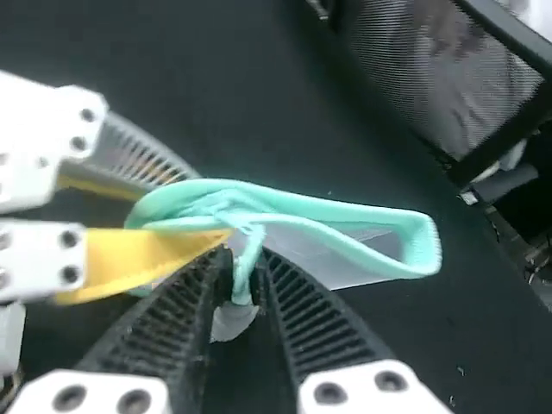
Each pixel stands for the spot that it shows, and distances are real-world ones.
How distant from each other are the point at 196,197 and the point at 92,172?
1.49 inches

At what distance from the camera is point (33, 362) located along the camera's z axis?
0.893 feet

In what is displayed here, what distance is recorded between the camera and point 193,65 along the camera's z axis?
49.2 cm

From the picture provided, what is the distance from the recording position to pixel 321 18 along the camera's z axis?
0.657 meters

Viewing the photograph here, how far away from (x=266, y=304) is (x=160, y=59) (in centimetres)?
44.0

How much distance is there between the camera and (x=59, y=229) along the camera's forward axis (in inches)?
4.20

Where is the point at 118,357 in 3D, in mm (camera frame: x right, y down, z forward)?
(-32, 33, 83)

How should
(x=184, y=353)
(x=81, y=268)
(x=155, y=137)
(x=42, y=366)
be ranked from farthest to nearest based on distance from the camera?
(x=155, y=137) → (x=42, y=366) → (x=81, y=268) → (x=184, y=353)

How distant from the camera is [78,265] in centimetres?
11.2

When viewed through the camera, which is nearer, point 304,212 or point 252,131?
point 304,212

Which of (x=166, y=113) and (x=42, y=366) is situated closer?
(x=42, y=366)

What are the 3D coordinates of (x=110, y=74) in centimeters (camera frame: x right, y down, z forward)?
(-17.8, -14.1, 43.8)

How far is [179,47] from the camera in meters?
0.503

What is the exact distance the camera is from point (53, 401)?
7.0 centimetres

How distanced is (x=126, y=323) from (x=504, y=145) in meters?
0.695

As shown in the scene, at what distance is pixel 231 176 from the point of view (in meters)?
0.414

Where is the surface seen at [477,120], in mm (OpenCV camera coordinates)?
(344, -135, 657)

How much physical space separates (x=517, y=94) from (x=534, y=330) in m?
0.346

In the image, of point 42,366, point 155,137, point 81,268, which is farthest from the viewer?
point 155,137

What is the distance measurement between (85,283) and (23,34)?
1.411 ft

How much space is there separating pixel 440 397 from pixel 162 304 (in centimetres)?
35.0

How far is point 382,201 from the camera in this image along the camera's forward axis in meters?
0.471
